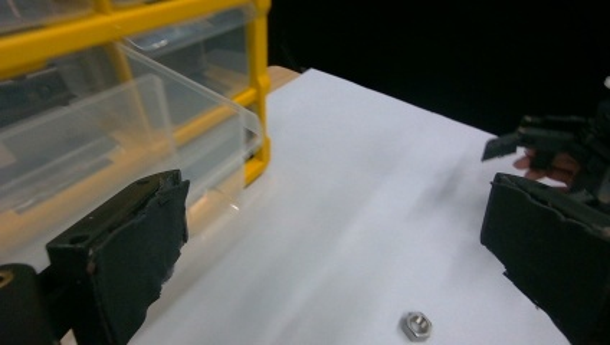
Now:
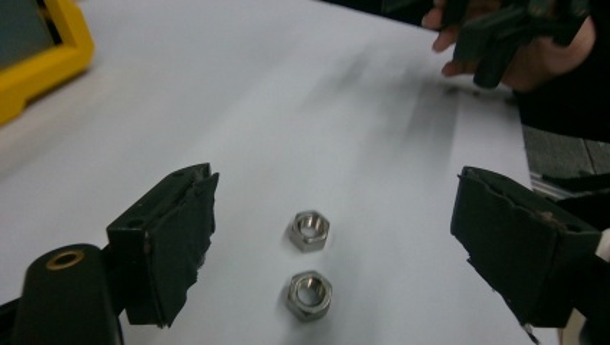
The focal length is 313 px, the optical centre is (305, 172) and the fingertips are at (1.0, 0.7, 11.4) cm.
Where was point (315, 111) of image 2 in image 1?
[419, 221]
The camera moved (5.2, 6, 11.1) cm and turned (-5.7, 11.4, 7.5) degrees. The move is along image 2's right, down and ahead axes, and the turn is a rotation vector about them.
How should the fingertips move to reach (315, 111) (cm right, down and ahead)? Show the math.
In image 1: (419, 221)
Lens distortion: small
Without the rotation = (419, 221) rotated by (5.7, -11.4, -7.5) degrees = (355, 177)
Disparity in y = 177 - 111 = 66 px
Pixels from centre = 177 - 172 = 5 px
Depth = (focal length * move down - pixels from centre * move ahead) / disparity = (313 * 6 - 5 * 11.1) / 66 = (1878 - 55.5) / 66 = 1822.5 / 66 = 27.6 cm
Right of the camera = (x - centre x) * depth / focal length = (315 - 305) * 27.6 / 313 = 0.9 cm
Down from the camera = (y - centre y) * depth / focal length = (111 - 172) * 27.6 / 313 = -5.4 cm
Offset = (right, down, depth) - fingertips = (0.9, -5.4, 27.6) - (1.0, 0.7, 11.4) = (-0.1, -6.1, 16.2) cm
Would closing now pinch that exact spot? no
